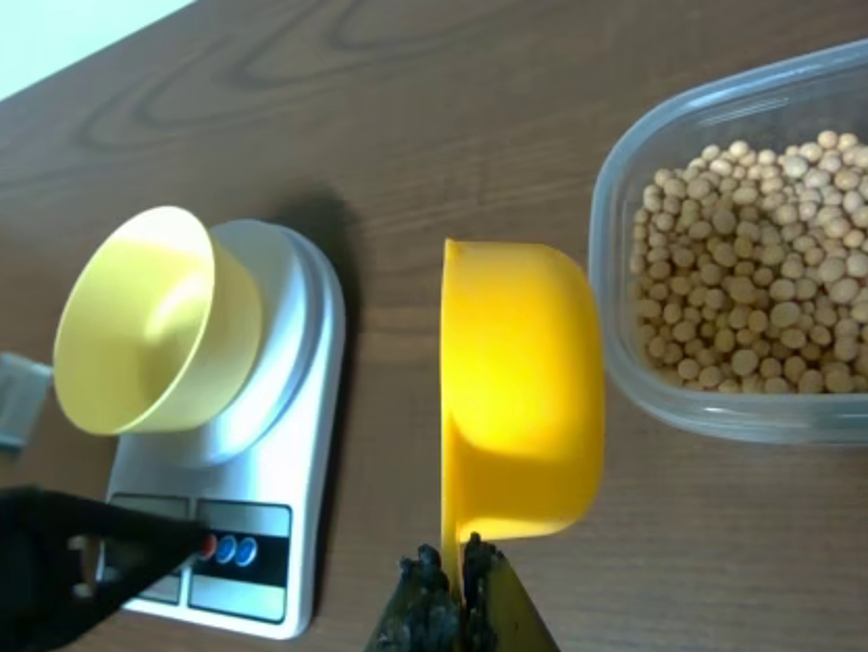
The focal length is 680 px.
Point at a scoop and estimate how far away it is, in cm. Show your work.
Pixel: (519, 340)
Endpoints: (522, 244), (522, 536)
Size in pixels = 536 - 244 = 292 px
Actual size ≈ 4.7 cm
Distance from the camera = focal length · actual size / size in pixels = 680 · 4.7 / 292 = 10.9 cm
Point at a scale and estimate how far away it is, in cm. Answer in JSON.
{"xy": [232, 471], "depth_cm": 34.8}
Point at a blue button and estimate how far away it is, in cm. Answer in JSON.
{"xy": [246, 553], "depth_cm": 33.2}
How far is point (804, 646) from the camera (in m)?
0.22
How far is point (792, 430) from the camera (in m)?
0.18
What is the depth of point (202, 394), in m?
0.32
